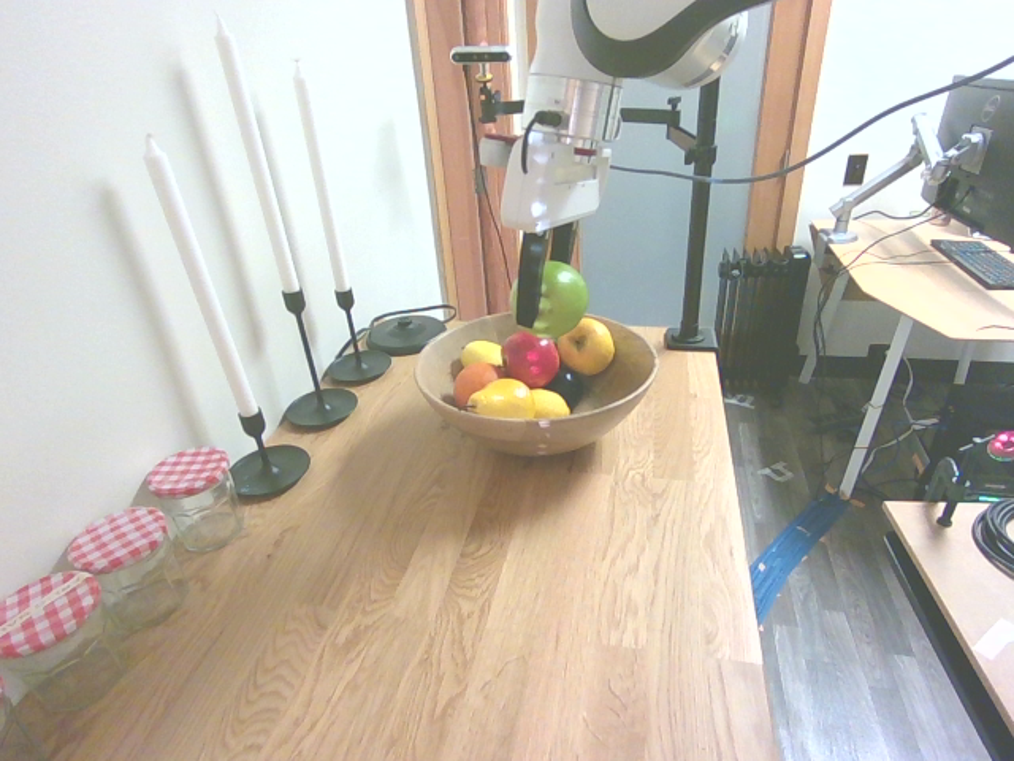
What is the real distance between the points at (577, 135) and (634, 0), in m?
0.152
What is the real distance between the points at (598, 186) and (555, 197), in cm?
13.5
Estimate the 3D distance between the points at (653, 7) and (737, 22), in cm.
13.3
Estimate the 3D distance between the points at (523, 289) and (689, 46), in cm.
26.2
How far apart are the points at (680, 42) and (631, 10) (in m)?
0.041
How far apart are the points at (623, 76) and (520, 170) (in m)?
0.115
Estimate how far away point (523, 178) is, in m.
0.542
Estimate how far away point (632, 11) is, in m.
0.429
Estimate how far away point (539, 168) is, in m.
0.535
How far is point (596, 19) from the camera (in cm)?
44.2
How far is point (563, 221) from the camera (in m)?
0.671
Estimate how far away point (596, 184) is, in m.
0.683
